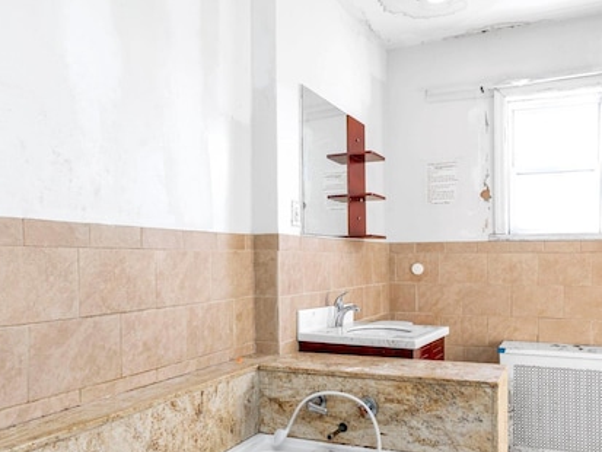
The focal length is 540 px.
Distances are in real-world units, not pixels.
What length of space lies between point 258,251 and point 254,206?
22cm

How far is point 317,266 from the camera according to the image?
2824mm

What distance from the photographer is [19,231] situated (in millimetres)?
1548

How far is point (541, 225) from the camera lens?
3379mm

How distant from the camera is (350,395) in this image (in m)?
1.89

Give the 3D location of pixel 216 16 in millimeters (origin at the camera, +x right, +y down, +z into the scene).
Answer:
(-355, -891, 2403)

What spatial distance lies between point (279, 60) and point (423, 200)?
1.59 meters

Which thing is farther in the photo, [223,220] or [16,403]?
[223,220]

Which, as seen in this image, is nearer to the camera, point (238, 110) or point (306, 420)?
point (306, 420)

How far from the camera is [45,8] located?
1.65m

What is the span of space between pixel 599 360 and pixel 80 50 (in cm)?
292

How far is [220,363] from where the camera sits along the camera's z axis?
7.52 ft

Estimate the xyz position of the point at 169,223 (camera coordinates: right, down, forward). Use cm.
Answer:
(-49, 0, 208)

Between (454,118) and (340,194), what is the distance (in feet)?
3.80

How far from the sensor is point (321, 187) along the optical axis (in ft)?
9.50

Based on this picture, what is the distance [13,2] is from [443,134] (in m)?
2.73

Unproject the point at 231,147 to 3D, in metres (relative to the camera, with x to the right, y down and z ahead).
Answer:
(-0.31, -0.34, 2.45)

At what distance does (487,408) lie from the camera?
1.79 metres

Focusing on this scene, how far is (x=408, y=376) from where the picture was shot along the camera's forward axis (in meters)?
1.93

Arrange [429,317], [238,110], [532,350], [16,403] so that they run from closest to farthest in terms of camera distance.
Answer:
1. [16,403]
2. [238,110]
3. [532,350]
4. [429,317]

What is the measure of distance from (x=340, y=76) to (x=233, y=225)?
127 centimetres

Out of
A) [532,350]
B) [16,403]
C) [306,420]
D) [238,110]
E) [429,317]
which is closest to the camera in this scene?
[16,403]

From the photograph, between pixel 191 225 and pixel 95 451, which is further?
pixel 191 225
